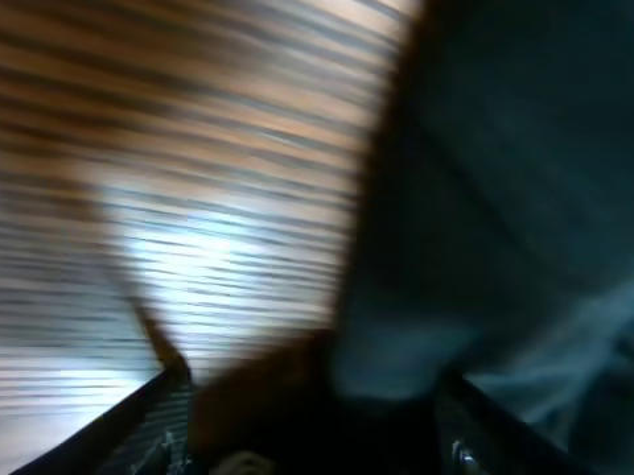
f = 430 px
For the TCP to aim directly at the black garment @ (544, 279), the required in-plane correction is 0.056 metres to the right and 0.018 metres up.
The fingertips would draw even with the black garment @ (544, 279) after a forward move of 0.018 metres.
